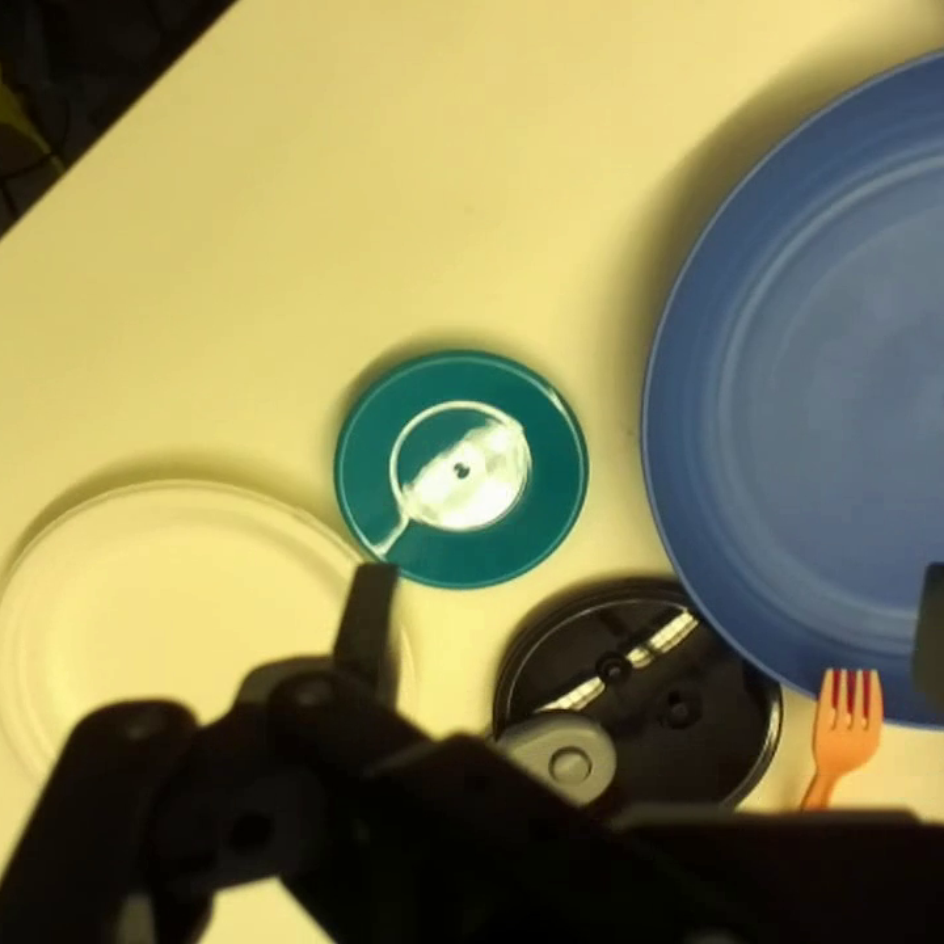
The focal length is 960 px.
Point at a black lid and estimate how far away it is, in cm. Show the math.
Position in the image: (618, 657)
Endpoints: (527, 625), (766, 765)
Size in pixels = √((766 - 527)² + (765 - 625)²) = 277 px
Actual size ≈ 12.2 cm
Distance from the camera = focal length × actual size / size in pixels = 960 × 12.2 / 277 = 42.3 cm
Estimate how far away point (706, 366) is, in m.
0.367
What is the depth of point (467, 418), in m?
0.377
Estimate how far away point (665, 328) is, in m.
0.342
